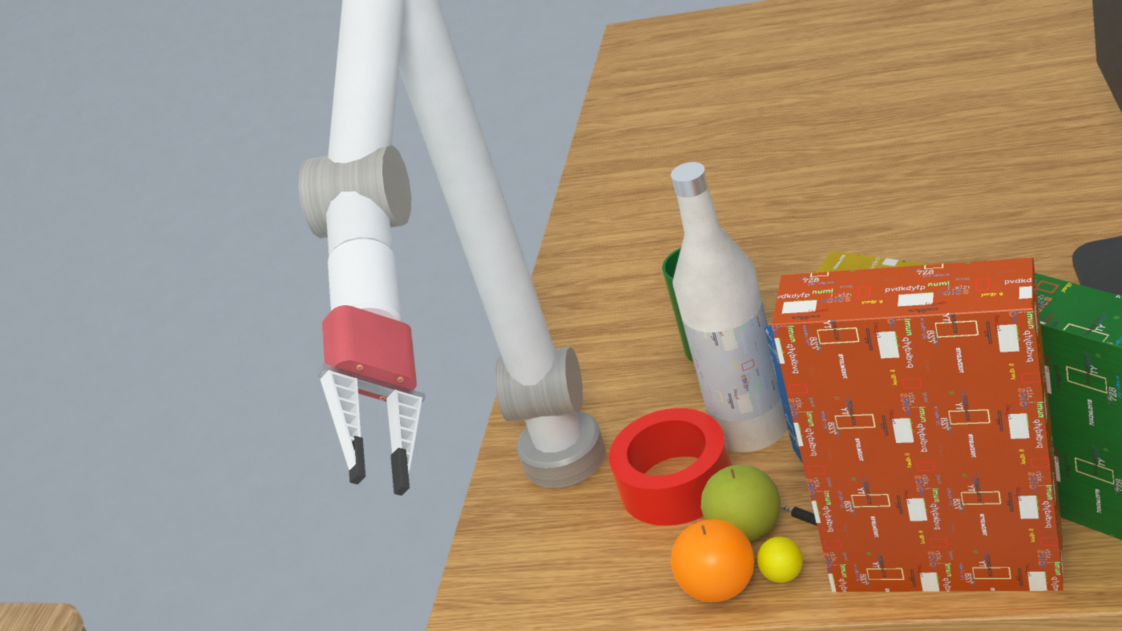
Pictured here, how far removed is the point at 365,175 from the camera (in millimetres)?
1265

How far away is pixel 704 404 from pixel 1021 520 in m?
0.413

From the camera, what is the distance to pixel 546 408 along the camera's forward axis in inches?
61.12

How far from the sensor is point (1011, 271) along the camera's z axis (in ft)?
3.985

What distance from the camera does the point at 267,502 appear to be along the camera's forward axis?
10.415 feet

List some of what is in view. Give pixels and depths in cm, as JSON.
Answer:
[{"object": "box", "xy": [924, 425], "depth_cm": 126.8}]

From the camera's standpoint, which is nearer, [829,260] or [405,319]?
[829,260]

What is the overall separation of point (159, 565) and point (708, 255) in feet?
6.388

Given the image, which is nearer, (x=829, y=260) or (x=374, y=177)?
(x=374, y=177)

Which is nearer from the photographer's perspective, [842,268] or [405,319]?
[842,268]

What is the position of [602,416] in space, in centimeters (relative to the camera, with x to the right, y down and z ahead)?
(4.2, 10.4, 167.5)

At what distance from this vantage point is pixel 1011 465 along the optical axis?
50.16 inches

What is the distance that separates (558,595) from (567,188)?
27.10 inches

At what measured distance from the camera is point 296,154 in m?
4.277

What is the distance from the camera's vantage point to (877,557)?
137.1 cm

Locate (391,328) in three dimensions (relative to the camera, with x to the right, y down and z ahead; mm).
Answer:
(-125, 10, 1205)

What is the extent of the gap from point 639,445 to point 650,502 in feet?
0.255

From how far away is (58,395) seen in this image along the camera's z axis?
12.012 feet
